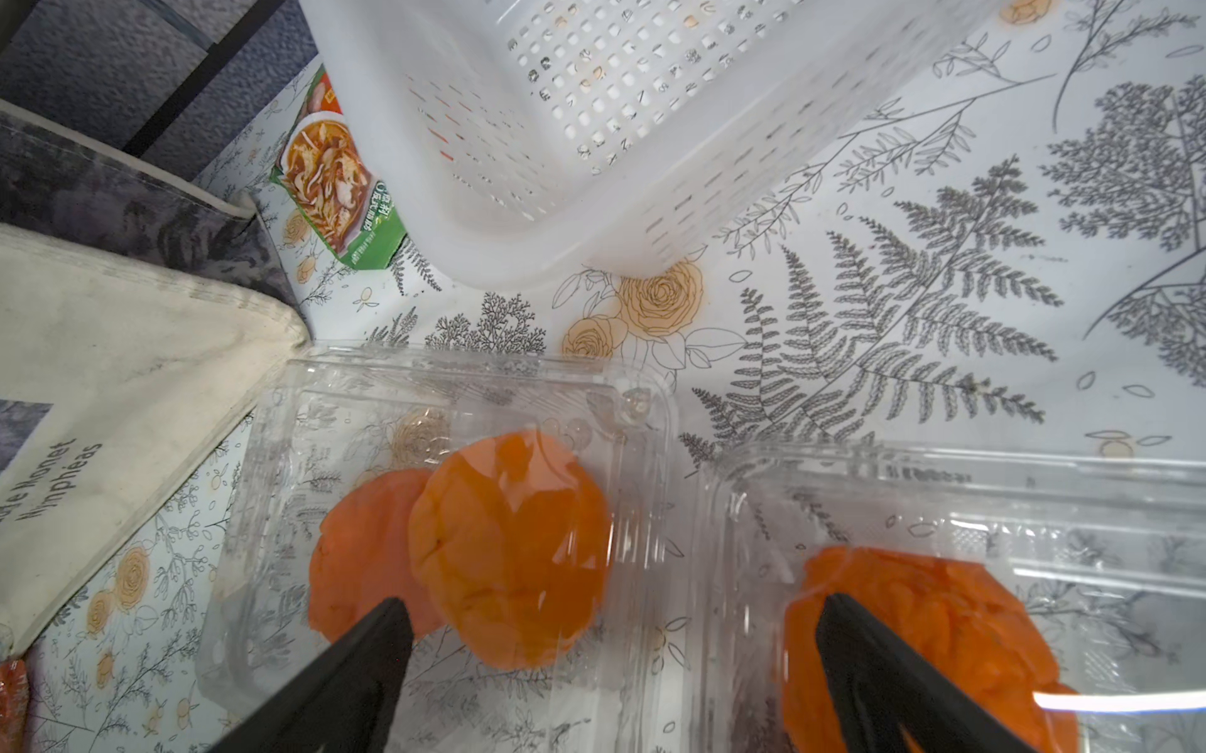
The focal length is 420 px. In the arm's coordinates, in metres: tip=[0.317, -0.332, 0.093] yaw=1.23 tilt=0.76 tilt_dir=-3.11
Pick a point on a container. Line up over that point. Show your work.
Container: at (1086, 531)
Spot straight below the gripper: (676, 553)
Error right in the image ≈ 0.127 m
Error up in the image ≈ 0.012 m
Image right, in the arm's axes = (cos(yaw), sin(yaw)) = (cos(1.23), sin(1.23)) = (0.334, 0.942)
Image up, in the arm's axes = (-sin(yaw), cos(yaw)) = (-0.942, 0.334)
Move = error right × image right + error up × image up = 0.127 × (0.334, 0.942) + 0.012 × (-0.942, 0.334) = (0.031, 0.124) m
New position = tip + move = (0.317, -0.332) + (0.031, 0.124) = (0.348, -0.208) m
Length of the move = √(0.031² + 0.124²) = 0.128 m
Lined up before moving (within 0.02 m)? 0.128 ≥ 0.02, so no
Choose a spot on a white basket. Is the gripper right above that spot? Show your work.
White basket: at (567, 134)
Spot straight below the gripper: (676, 553)
Error right in the image ≈ -0.049 m
Error up in the image ≈ 0.194 m
Image right, in the arm's axes = (cos(yaw), sin(yaw)) = (cos(1.23), sin(1.23)) = (0.334, 0.942)
Image up, in the arm's axes = (-sin(yaw), cos(yaw)) = (-0.942, 0.334)
Move = error right × image right + error up × image up = -0.049 × (0.334, 0.942) + 0.194 × (-0.942, 0.334) = (-0.199, 0.019) m
New position = tip + move = (0.317, -0.332) + (-0.199, 0.019) = (0.118, -0.313) m
Length of the move = √((-0.199)² + 0.019²) = 0.200 m
Lined up (within 0.02 m)? 0.200 ≥ 0.02, so no
